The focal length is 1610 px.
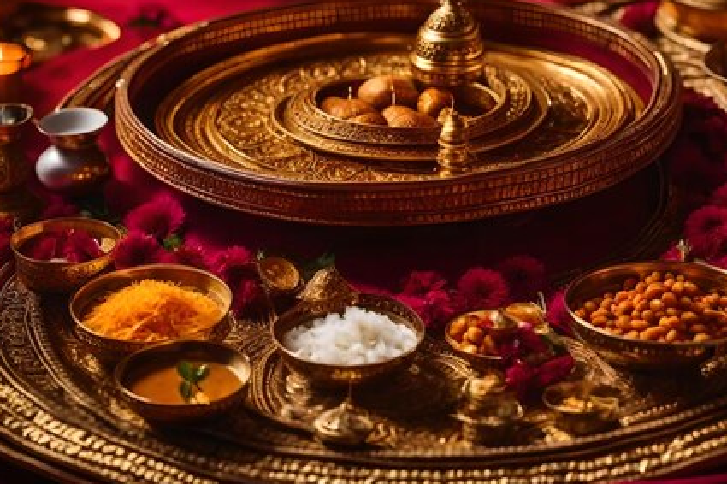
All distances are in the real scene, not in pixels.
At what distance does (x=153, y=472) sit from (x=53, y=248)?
495 millimetres

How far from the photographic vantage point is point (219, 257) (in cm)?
211

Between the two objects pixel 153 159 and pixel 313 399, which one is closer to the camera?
pixel 313 399

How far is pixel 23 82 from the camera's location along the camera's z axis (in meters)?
2.77

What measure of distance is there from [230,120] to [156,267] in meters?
0.50

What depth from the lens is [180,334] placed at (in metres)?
1.93

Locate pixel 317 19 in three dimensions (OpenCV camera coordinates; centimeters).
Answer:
(-8, -38, 278)

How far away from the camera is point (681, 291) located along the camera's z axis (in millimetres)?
1960

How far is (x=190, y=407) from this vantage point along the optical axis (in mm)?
1781

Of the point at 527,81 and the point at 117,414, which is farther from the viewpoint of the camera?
the point at 527,81

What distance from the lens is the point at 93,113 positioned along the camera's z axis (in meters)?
2.44

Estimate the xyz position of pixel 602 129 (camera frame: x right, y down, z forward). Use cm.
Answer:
(36, -17, 241)

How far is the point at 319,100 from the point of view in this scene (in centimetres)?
252

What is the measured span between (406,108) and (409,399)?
0.66 m

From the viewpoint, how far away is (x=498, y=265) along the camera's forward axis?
2.12 meters

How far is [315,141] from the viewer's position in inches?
92.6

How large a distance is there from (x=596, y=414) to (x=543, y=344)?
0.47 ft

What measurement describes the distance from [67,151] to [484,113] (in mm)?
617

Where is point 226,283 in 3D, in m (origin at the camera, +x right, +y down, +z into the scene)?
(-0.17, 0.05, 2.07)

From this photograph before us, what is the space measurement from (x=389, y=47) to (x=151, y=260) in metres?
0.82

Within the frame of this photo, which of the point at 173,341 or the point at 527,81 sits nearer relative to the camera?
the point at 173,341
